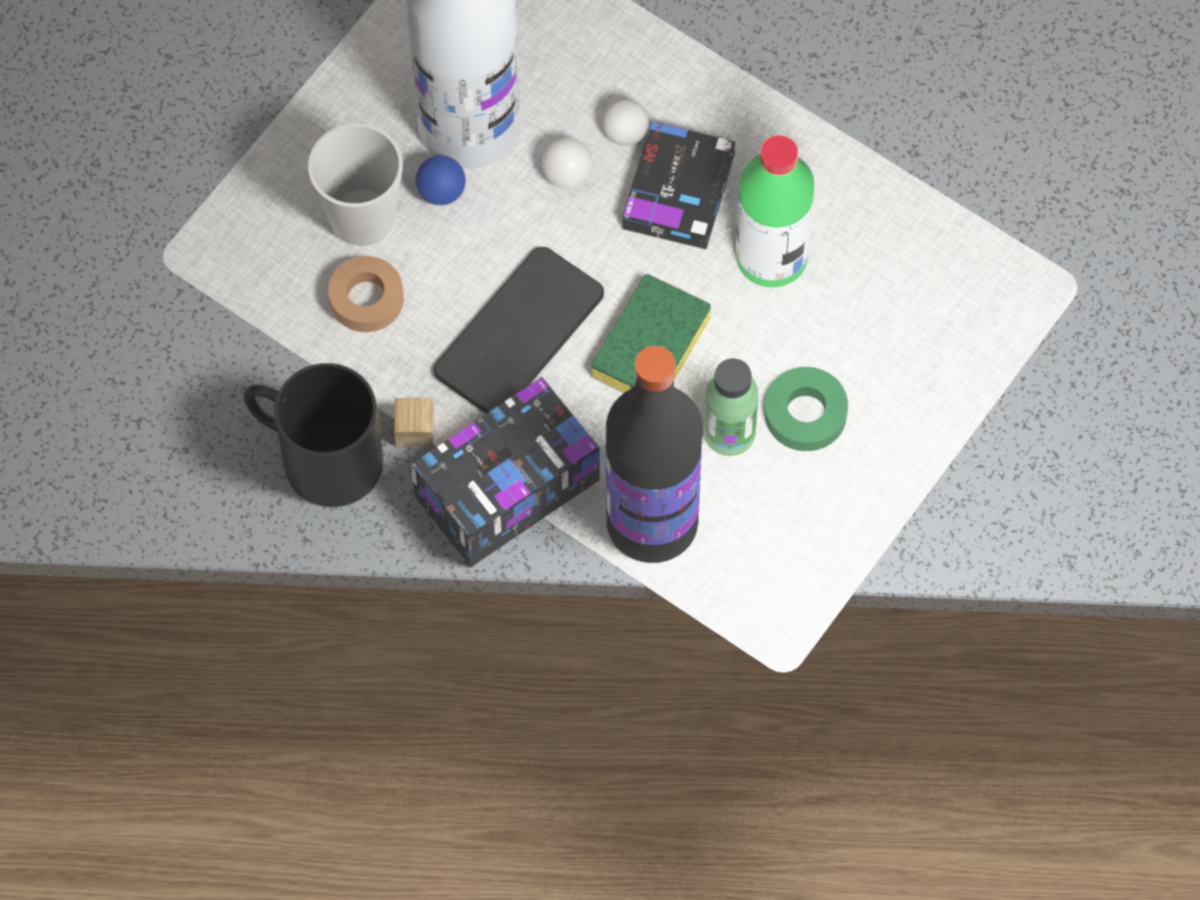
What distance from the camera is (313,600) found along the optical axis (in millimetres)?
4050

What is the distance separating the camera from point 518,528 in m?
3.341

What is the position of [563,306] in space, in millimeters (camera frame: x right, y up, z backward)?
(-31, 120, -3430)

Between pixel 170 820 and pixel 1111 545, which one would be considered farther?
pixel 170 820

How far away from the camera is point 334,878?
393.2 cm

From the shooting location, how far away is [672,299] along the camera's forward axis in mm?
3412

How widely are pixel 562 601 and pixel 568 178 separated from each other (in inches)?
27.73

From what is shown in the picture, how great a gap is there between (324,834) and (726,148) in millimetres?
873

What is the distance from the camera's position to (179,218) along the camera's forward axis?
3.475 metres

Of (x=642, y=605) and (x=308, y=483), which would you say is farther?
(x=642, y=605)

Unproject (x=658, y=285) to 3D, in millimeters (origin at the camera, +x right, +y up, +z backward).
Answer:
(49, 137, -3418)

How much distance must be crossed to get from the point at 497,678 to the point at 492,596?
8.7 centimetres

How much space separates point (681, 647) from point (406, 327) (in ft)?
2.323

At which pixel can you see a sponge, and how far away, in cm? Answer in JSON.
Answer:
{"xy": [649, 326], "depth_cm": 340.2}

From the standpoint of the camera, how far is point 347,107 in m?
3.518

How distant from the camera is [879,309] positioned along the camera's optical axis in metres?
3.437

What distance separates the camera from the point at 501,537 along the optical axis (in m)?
3.332
